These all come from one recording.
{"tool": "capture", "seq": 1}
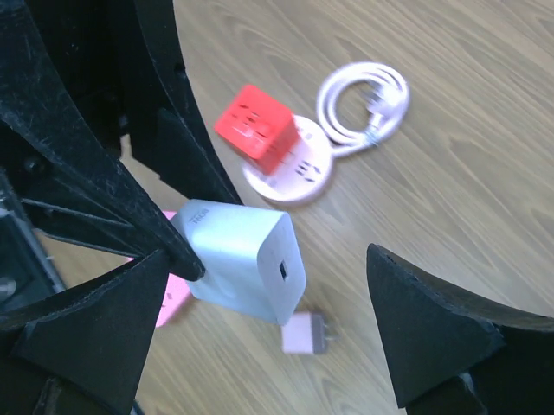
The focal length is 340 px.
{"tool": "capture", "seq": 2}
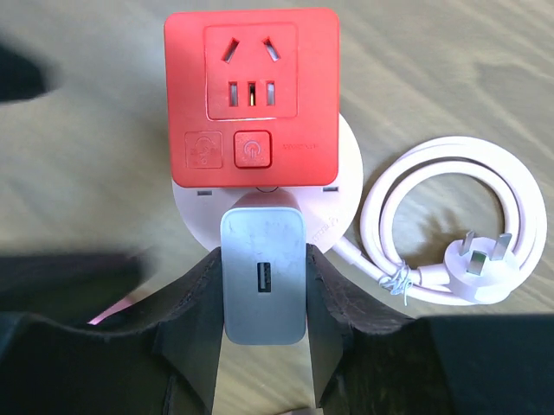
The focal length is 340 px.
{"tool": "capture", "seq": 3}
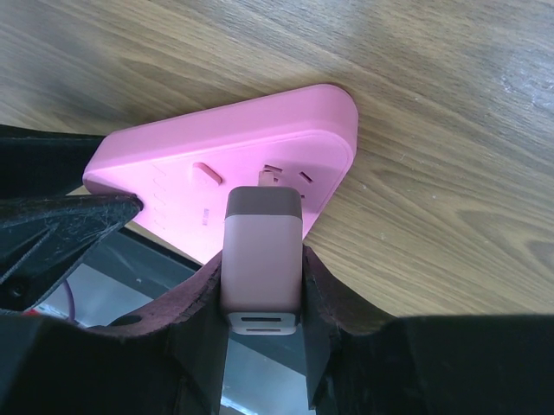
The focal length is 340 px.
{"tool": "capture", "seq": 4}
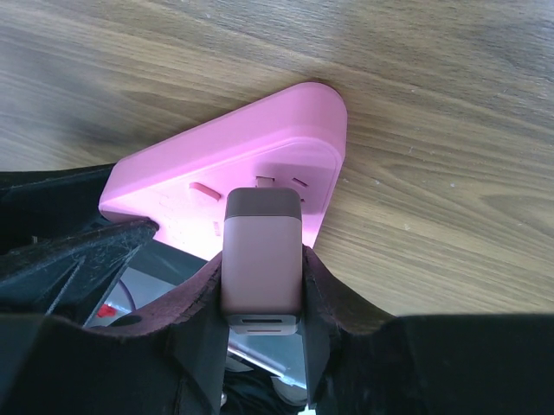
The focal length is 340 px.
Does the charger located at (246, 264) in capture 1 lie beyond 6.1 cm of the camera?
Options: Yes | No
Yes
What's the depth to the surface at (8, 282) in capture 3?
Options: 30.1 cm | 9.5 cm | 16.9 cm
16.9 cm
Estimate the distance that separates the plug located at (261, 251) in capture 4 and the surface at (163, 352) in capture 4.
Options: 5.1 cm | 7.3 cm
5.1 cm
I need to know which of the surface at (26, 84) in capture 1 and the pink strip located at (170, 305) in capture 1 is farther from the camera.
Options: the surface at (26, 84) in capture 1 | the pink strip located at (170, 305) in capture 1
the pink strip located at (170, 305) in capture 1
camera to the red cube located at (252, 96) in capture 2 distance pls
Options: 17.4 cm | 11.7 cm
11.7 cm
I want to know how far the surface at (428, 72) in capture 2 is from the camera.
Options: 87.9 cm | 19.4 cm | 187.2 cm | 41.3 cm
19.4 cm
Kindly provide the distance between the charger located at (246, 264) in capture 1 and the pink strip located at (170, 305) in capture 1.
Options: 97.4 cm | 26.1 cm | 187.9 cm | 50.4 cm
26.1 cm
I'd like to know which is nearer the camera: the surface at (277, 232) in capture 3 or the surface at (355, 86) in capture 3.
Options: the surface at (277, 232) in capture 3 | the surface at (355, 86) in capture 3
the surface at (277, 232) in capture 3
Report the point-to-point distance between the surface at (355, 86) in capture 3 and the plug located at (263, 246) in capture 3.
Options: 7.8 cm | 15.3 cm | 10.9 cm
7.8 cm
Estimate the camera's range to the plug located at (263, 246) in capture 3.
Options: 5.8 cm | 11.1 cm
11.1 cm
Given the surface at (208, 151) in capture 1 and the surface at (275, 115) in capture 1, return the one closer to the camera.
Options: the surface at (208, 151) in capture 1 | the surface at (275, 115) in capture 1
the surface at (208, 151) in capture 1
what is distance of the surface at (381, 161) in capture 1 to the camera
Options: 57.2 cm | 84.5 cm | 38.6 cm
38.6 cm
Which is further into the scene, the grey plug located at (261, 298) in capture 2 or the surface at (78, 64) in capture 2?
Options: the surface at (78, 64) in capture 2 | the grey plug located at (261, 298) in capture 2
the surface at (78, 64) in capture 2
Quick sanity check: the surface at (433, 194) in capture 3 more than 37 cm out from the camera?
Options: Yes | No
No
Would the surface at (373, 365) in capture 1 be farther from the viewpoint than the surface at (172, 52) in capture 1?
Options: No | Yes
Yes
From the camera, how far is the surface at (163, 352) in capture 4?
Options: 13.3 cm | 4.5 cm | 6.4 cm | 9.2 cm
6.4 cm
